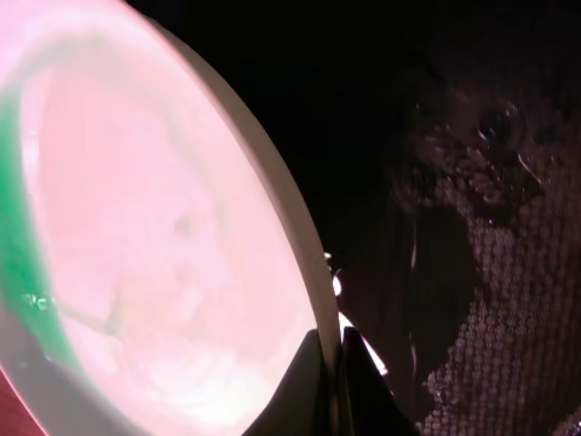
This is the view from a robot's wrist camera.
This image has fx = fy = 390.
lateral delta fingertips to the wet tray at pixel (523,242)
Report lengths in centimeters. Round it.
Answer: Right 9 centimeters
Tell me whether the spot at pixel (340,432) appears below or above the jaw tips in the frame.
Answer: Below
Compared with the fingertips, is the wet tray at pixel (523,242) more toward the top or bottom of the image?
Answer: Top
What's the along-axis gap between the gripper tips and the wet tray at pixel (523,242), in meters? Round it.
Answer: 0.08 meters
